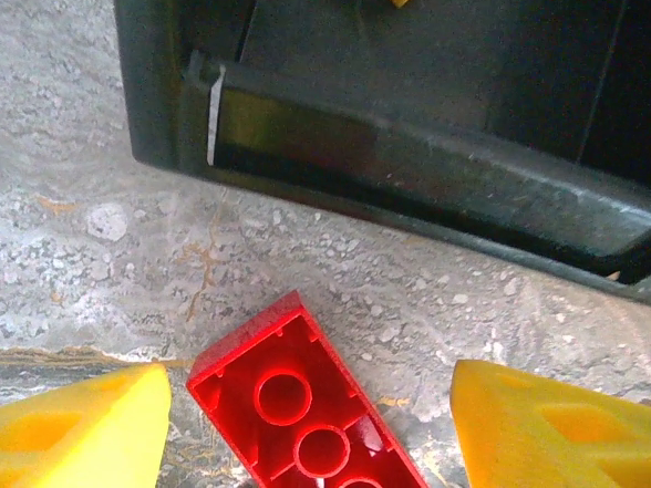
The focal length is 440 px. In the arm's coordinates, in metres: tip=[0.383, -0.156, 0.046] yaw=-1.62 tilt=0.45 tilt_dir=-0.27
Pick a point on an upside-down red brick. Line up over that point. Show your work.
Upside-down red brick: pixel (308, 411)
Going straight down, the gripper lands at: (304, 373)
Offset right in the picture ≈ 0.001 m
Offset up in the picture ≈ -0.011 m
Picture right, in the arm's axes = (cos(yaw), sin(yaw)) = (cos(-1.62), sin(-1.62)) = (-0.049, -0.999)
Picture up, in the arm's axes = (-sin(yaw), cos(yaw)) = (0.999, -0.049)
Move = offset right × picture right + offset up × picture up = 0.001 × (-0.049, -0.999) + (-0.011) × (0.999, -0.049) = (-0.011, 0.000) m
New position = tip + move = (0.383, -0.156) + (-0.011, 0.000) = (0.372, -0.156) m
Distance to move = √((-0.011)² + 0.000²) = 0.011 m
Lined up before the move (within 0.02 m)? 0.011 < 0.02, so yes
